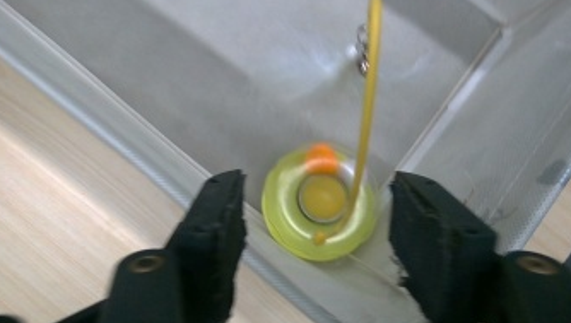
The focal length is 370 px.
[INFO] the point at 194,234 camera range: 0.07 m
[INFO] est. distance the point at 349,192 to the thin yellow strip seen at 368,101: 0.09 m
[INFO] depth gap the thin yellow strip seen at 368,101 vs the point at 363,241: 0.05 m
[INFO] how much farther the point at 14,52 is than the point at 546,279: 0.08 m
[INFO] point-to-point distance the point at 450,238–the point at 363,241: 0.21 m
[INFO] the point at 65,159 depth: 0.34 m
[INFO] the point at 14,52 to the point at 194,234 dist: 0.12 m
